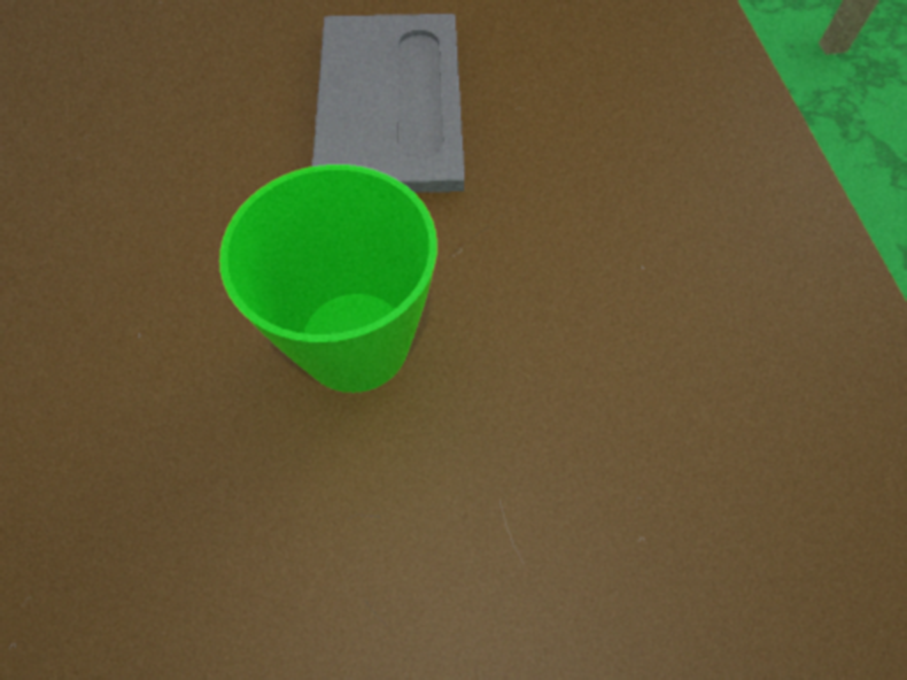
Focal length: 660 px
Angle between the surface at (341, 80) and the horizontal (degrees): 0
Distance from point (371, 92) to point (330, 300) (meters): 0.139
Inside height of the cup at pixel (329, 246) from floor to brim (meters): 0.073
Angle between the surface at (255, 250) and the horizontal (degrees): 80
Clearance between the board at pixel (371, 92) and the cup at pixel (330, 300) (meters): 0.063
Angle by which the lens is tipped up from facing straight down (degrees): 28
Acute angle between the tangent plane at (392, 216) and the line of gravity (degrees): 10
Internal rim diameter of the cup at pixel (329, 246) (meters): 0.075
